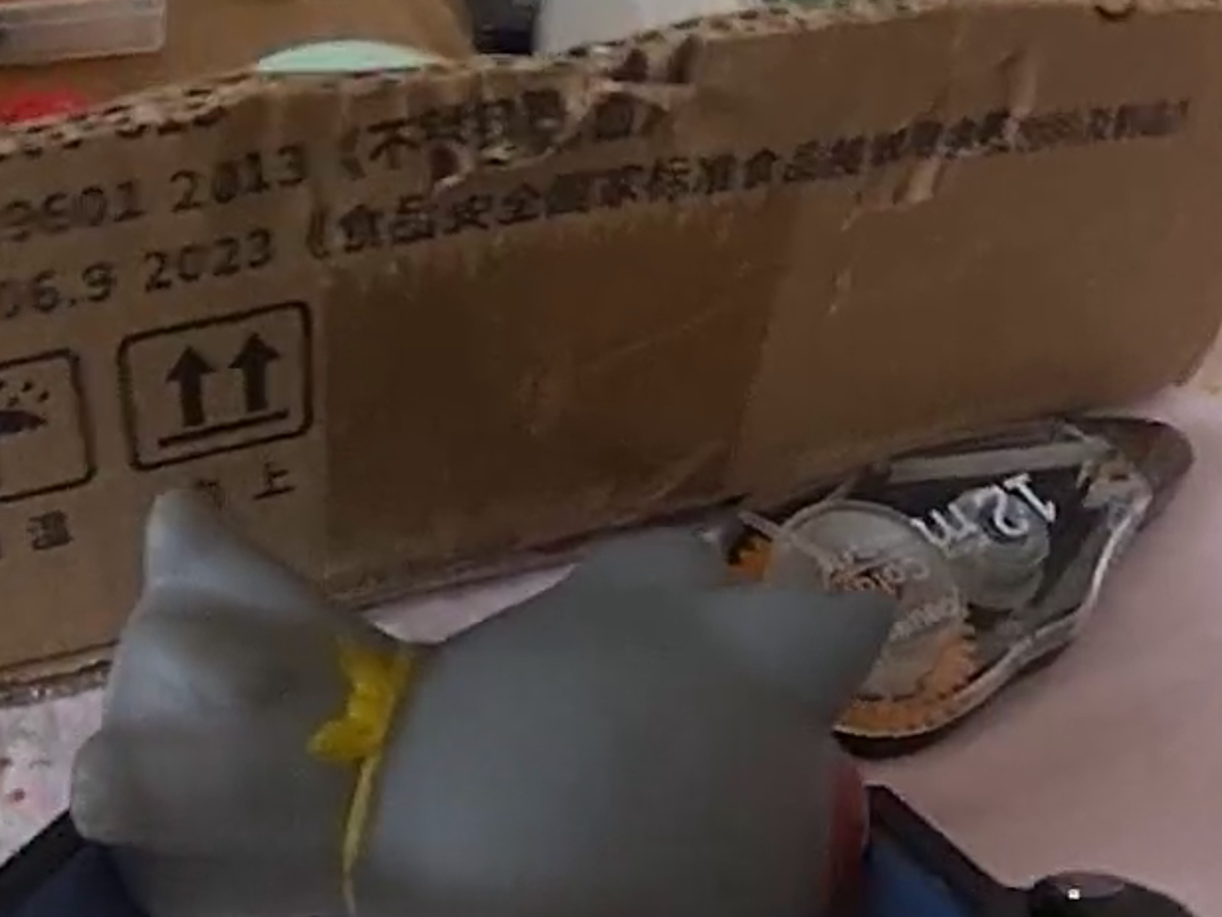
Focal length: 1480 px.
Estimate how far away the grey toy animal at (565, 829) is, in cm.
12.9
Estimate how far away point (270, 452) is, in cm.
15.9
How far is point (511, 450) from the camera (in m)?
0.17
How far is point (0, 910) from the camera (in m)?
0.11
